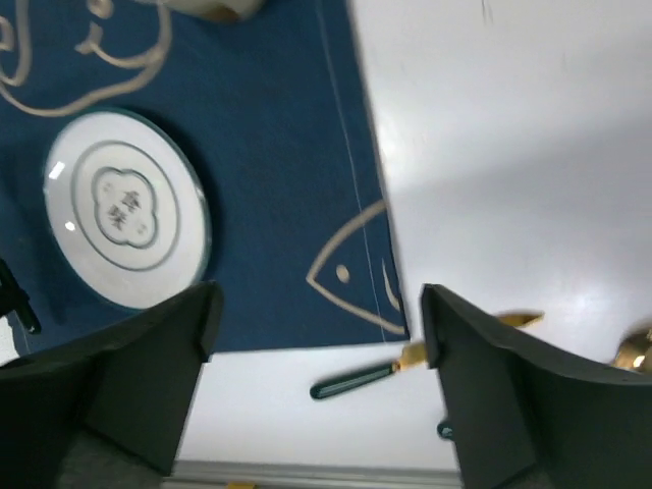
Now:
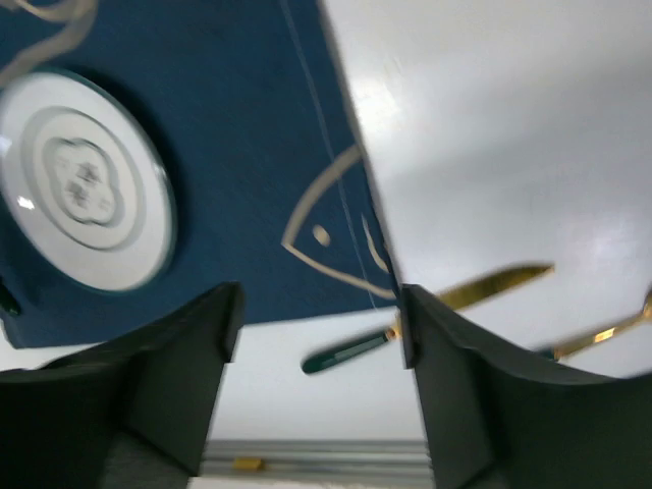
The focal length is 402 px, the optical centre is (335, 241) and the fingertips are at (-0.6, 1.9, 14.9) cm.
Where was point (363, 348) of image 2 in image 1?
[370, 378]
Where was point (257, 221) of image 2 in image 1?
[285, 256]
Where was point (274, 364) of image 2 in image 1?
[285, 389]
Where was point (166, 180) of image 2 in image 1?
[206, 213]
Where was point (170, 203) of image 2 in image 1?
[207, 233]
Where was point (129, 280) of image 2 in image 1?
[156, 300]
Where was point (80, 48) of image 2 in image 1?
[142, 93]
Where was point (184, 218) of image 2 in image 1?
[217, 248]
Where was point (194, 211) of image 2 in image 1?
[226, 242]
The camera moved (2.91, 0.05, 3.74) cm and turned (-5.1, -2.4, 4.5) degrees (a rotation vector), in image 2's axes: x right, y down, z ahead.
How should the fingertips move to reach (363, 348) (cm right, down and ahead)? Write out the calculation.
Match in image 1: (370, 378)
Lens distortion: small
With the camera's turn undone = (370, 378) rotated by (5.1, 2.4, -4.5) degrees = (395, 336)
Shift in x = 395 - 363 = 32 px
Pixels from centre = 395 - 335 = 60 px
Depth = (focal length · move right - pixels from centre · move ahead) / shift = (402 · 2.91 - 60 · 3.74) / 32 = (1169.82 - 224.4) / 32 = 945.42 / 32 = 29.5 cm
Right of the camera = (x - centre x) · depth / focal length = (363 - 335) · 29.5 / 402 = 2.1 cm
Down from the camera = (y - centre y) · depth / focal length = (348 - 241) · 29.5 / 402 = 7.9 cm
From the fingertips = (right, down, depth) - fingertips = (2.1, 7.9, 29.5) - (-0.6, 1.9, 14.9) = (2.7, 6.0, 14.6) cm
Between the fingers? no
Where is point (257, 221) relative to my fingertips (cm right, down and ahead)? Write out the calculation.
Match in image 1: (285, 256)
Lens distortion: small
With the camera's turn undone = (285, 256) rotated by (5.1, 2.4, -4.5) degrees = (302, 223)
Shift in x = 302 - 257 = 45 px
Pixels from centre = 302 - 335 = -33 px
Depth = (focal length · move right - pixels from centre · move ahead) / shift = (402 · 2.91 - (-33) · 3.74) / 45 = (1169.82 - (-123.42)) / 45 = 1293.24 / 45 = 28.7 cm
Right of the camera = (x - centre x) · depth / focal length = (257 - 335) · 28.7 / 402 = -5.6 cm
Down from the camera = (y - centre y) · depth / focal length = (221 - 241) · 28.7 / 402 = -1.4 cm
From the fingertips = (right, down, depth) - fingertips = (-5.6, -1.4, 28.7) - (-0.6, 1.9, 14.9) = (-5.0, -3.3, 13.8) cm
Between the fingers? no
